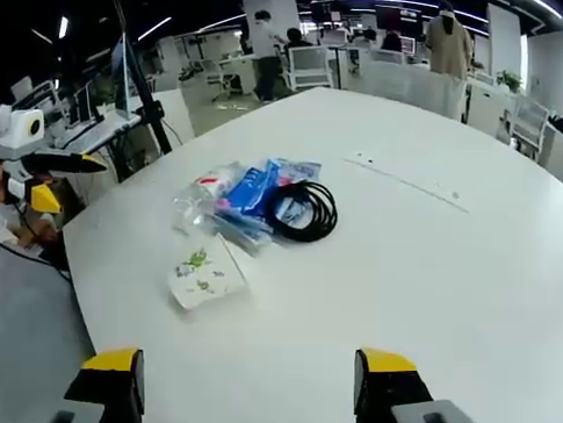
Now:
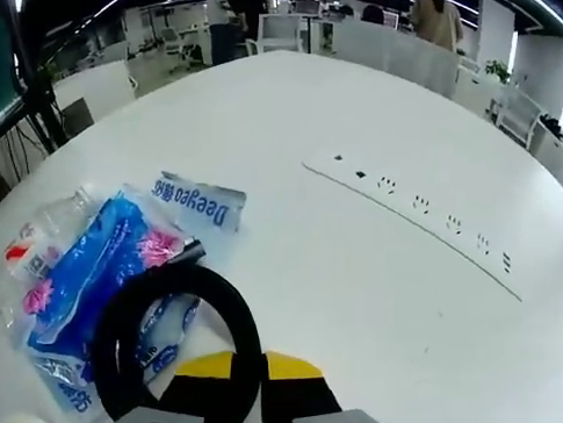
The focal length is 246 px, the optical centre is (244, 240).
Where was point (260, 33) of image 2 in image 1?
[292, 64]
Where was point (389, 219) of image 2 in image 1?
[383, 177]
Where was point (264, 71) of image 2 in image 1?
[311, 106]
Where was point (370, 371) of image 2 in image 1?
[378, 221]
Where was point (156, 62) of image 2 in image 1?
[196, 90]
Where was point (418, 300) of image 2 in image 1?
[397, 202]
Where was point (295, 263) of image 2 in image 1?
[343, 190]
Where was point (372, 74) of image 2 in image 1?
[385, 104]
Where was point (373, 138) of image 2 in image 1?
[378, 145]
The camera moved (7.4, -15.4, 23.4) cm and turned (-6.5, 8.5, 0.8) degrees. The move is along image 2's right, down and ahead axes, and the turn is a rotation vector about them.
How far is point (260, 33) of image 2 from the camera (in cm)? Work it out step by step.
Match in image 1: (292, 64)
Lens distortion: too large to triangulate
Depth by eye ≈ 187.0 cm
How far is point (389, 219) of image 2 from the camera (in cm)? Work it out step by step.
Match in image 1: (383, 177)
Lens distortion: too large to triangulate
Depth by eye ≈ 19.2 cm
